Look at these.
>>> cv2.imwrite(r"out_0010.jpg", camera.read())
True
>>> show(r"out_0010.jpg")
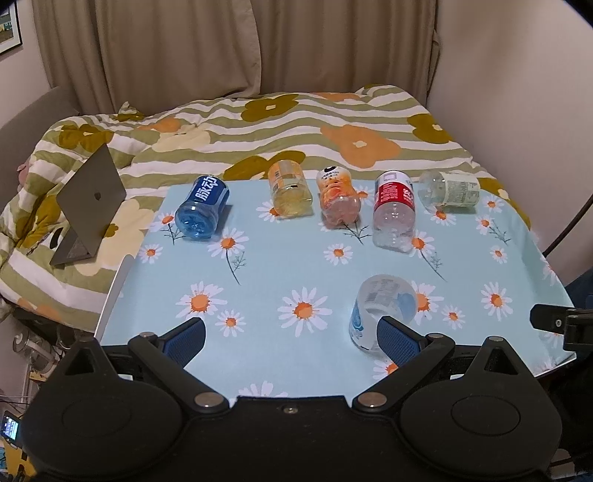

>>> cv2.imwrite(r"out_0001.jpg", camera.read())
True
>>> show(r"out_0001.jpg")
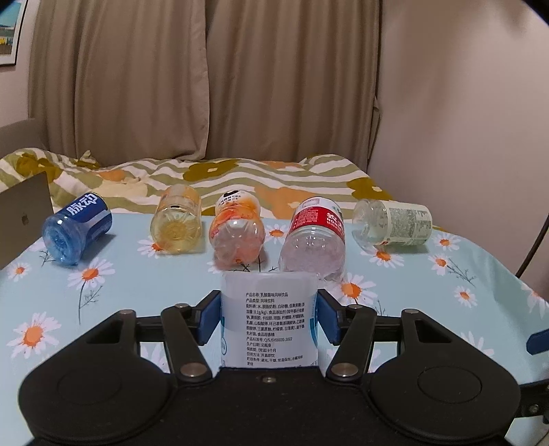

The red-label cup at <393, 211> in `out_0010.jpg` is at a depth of 36.4 centimeters.
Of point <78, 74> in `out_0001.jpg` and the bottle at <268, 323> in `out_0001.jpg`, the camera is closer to the bottle at <268, 323> in `out_0001.jpg`.
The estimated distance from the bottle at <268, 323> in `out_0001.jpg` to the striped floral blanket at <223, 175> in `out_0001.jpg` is 96.3 centimeters.
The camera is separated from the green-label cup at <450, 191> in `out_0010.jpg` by 40.5 centimeters.
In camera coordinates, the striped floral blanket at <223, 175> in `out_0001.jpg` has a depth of 101.7 centimeters.
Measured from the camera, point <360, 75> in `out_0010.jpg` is 131.3 centimeters away.
